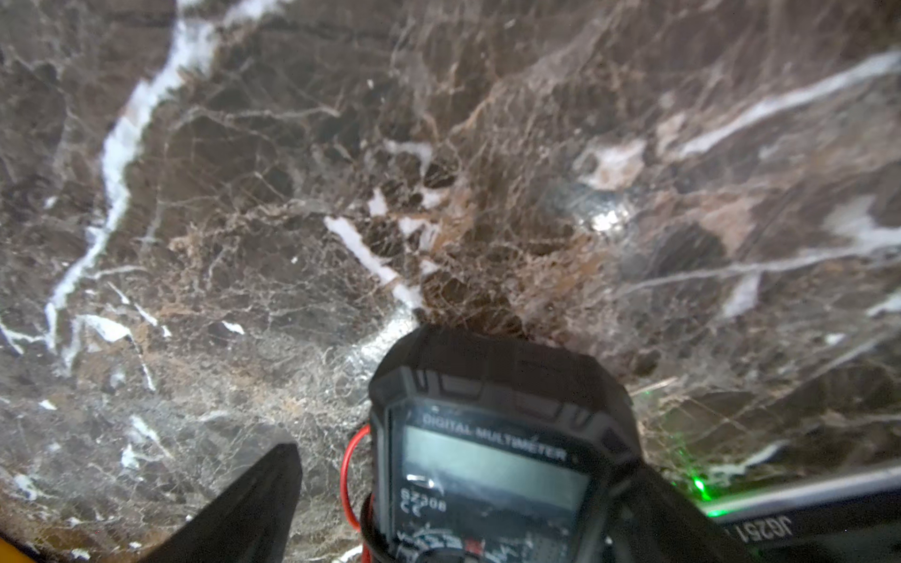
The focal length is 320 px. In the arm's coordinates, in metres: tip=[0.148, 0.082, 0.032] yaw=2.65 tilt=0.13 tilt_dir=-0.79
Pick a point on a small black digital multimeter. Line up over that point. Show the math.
Small black digital multimeter: pixel (491, 467)
Going straight down, the gripper lands at: (448, 462)
Error right in the picture ≈ 0.012 m
Error up in the picture ≈ 0.014 m
Picture right, in the arm's axes = (cos(yaw), sin(yaw)) = (cos(2.65), sin(2.65)) = (-0.882, 0.472)
Picture up, in the arm's axes = (-sin(yaw), cos(yaw)) = (-0.472, -0.882)
Move = error right * picture right + error up * picture up = 0.012 * (-0.882, 0.472) + 0.014 * (-0.472, -0.882) = (-0.017, -0.007) m
New position = tip + move = (0.148, 0.082) + (-0.017, -0.007) = (0.131, 0.075) m
Length of the move = sqrt((-0.017)^2 + (-0.007)^2) = 0.018 m
Already lined up (within 0.02 m)? 0.018 < 0.02, so yes
